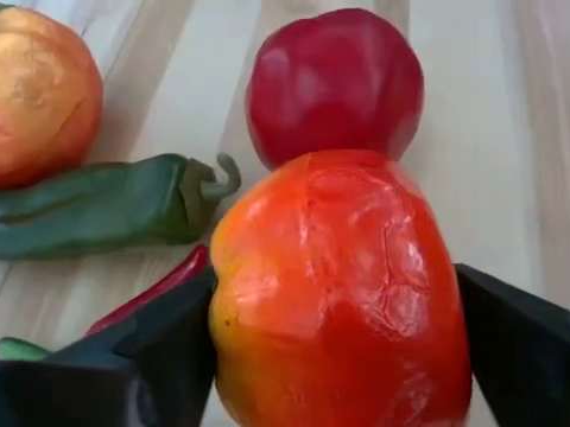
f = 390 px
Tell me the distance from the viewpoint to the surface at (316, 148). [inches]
5.0 in.
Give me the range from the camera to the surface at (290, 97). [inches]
5.0 in.
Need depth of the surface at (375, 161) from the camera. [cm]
8.7 cm.
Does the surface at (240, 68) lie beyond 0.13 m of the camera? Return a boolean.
True
